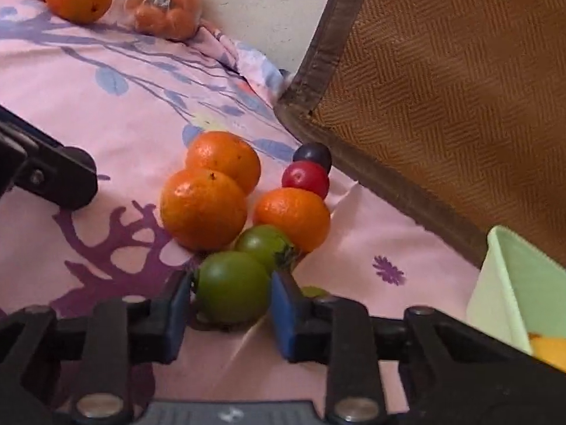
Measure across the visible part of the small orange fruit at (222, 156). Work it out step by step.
Actual size ≈ 4.0 cm
Edges: (191, 142), (260, 173)
Apparent size = √((260 - 191)² + (173 - 142)²) = 76 px
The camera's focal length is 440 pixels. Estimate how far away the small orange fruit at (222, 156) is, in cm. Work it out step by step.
Depth = focal length · actual size / apparent size = 440 · 4.0 / 76 = 23.2 cm
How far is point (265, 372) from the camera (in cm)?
15.2
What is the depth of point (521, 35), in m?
0.33
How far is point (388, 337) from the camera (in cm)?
8.8
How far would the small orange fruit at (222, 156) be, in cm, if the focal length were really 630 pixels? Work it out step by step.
Depth = focal length · actual size / apparent size = 630 · 4.0 / 76 = 33.2 cm
